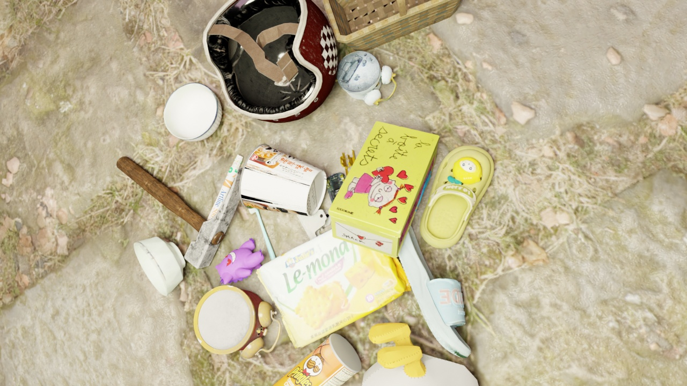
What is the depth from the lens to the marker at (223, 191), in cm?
98.0
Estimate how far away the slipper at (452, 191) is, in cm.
84.3
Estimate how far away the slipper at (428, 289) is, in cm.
81.7
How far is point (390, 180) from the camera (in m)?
0.783
